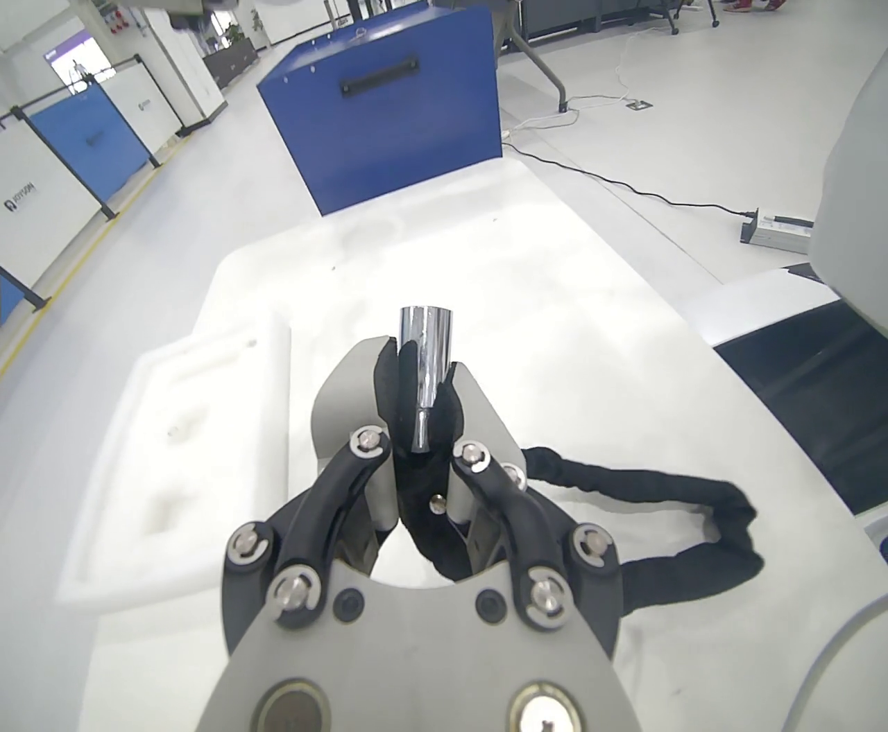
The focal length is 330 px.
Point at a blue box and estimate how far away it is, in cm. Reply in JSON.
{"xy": [387, 102], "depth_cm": 56.9}
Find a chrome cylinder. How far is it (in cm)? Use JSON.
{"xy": [425, 368], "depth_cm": 11.8}
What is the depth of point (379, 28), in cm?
72.6
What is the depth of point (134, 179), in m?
3.735
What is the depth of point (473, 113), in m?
0.601
